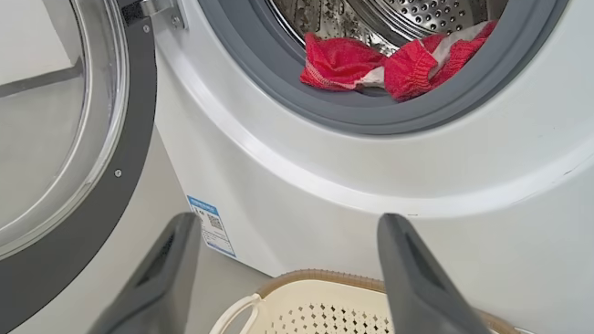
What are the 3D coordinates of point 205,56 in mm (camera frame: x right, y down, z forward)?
(-104, -125, 506)

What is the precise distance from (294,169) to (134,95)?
189 millimetres

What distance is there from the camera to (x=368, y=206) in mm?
459

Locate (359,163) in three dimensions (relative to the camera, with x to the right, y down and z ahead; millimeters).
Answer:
(61, -3, 457)

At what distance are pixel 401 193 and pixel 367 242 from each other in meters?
0.076

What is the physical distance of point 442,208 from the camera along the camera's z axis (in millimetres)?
408

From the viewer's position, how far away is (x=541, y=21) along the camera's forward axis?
29.1 cm

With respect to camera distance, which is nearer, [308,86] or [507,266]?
[507,266]

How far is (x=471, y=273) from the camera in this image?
0.421 m

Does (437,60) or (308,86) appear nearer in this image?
(437,60)

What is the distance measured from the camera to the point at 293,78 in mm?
479

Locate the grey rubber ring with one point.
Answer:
(329, 109)

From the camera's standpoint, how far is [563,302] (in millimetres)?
378

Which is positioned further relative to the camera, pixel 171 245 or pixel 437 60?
pixel 437 60

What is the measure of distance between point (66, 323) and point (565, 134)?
0.729m

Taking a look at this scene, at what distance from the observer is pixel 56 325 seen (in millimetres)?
686

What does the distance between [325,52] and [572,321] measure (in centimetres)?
34.2

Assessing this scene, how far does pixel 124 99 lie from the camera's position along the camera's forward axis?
444 millimetres
